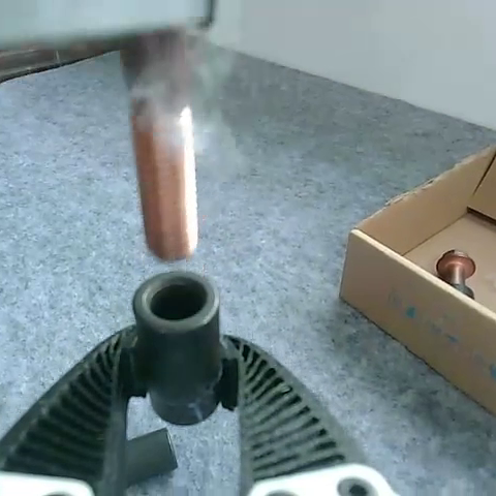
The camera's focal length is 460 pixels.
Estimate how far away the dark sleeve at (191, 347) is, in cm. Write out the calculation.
Actual size ≈ 1.8 cm
Endpoints: (139, 349), (221, 346)
Size in the image = √((221 − 139)² + (349 − 346)²) = 82 px
Depth = focal length × actual size ÷ size in the image = 460 × 1.8 ÷ 82 = 10.1 cm
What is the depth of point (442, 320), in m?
0.222
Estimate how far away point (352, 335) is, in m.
0.259
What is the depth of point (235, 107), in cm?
50.6
